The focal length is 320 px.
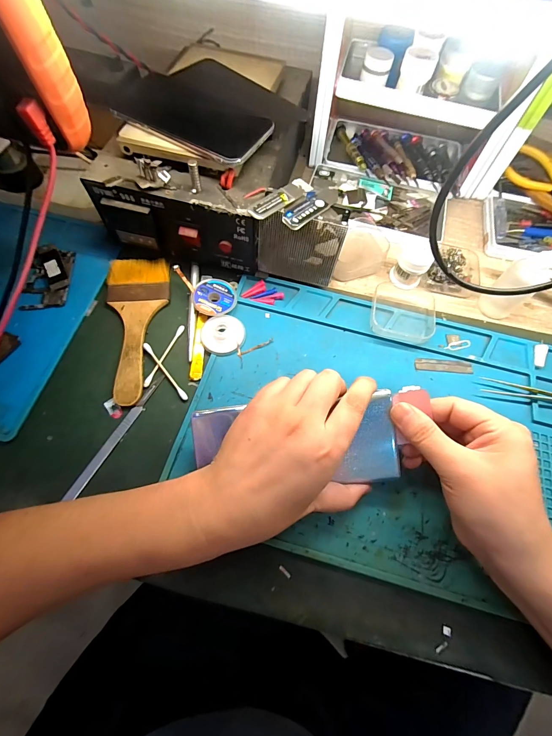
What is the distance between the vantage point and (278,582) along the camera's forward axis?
0.787ft

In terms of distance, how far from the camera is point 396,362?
0.32m

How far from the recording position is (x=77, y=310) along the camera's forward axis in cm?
32.5

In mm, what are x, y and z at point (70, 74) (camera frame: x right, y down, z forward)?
(-130, -185, 200)

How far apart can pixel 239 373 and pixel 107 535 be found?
162 millimetres

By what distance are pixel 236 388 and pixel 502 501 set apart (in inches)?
8.39

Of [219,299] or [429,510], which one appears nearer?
[429,510]

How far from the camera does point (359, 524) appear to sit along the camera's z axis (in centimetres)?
25.7

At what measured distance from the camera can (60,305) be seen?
1.064ft

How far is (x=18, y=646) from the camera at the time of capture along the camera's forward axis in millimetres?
720

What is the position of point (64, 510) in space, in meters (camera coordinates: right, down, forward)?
(-0.139, 0.093, 0.213)

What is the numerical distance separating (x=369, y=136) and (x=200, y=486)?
501 mm

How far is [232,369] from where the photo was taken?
1.009 feet

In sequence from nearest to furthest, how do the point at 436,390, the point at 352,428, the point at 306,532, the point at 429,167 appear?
the point at 352,428
the point at 306,532
the point at 436,390
the point at 429,167

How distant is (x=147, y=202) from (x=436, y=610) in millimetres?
407

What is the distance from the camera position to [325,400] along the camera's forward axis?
226mm

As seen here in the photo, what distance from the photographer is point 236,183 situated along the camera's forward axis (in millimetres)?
290

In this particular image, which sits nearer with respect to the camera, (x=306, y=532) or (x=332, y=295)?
(x=306, y=532)

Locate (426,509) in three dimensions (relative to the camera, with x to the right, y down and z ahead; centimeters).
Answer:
(12.3, 11.6, 26.2)

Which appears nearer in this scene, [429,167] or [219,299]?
[219,299]

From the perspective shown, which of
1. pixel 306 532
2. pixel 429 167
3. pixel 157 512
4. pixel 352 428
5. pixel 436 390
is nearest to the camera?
pixel 157 512

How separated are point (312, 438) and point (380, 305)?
0.633ft

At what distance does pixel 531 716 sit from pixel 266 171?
1239mm
